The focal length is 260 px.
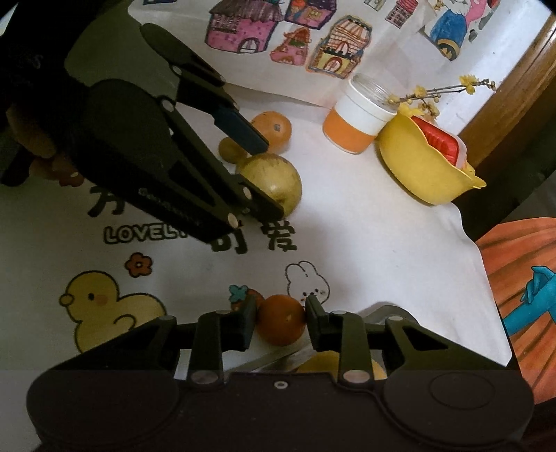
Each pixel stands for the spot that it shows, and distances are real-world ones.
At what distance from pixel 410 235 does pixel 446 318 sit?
12.0cm

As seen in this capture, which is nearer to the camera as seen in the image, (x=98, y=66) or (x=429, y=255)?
(x=98, y=66)

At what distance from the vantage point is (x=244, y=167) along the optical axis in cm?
19.3

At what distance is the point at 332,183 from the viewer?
0.302 metres

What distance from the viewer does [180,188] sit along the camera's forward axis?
0.300ft

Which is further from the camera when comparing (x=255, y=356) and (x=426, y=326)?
(x=426, y=326)

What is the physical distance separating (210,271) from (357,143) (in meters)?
0.288

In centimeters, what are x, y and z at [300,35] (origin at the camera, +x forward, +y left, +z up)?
(23.8, -2.4, 24.1)

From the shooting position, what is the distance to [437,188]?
0.336m

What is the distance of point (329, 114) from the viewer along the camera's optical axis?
35.7 centimetres

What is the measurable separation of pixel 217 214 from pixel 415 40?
41.8cm

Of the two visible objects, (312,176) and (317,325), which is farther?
(312,176)

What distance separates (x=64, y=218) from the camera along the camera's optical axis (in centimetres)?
14.1

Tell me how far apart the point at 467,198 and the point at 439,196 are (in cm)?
32.0

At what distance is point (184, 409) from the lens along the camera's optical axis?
0.143 feet

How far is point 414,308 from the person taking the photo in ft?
0.799

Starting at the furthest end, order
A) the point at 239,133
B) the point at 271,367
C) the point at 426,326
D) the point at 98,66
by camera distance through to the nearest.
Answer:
1. the point at 426,326
2. the point at 239,133
3. the point at 271,367
4. the point at 98,66

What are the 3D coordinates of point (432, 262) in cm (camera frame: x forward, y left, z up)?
(30.7, -20.5, -3.0)

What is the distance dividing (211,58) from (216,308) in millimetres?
263

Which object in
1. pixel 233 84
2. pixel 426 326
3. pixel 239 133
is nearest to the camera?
pixel 239 133

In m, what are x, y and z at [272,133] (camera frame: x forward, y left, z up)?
(0.253, 0.007, 0.109)

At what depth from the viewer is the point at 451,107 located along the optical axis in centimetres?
41.6

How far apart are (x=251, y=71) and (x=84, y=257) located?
0.266 metres
